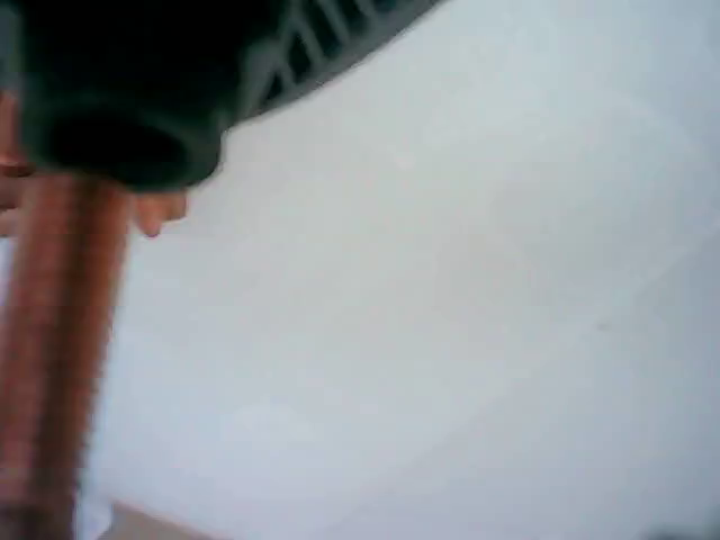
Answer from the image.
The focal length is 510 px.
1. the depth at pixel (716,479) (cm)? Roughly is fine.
Roughly 21 cm from the viewpoint.
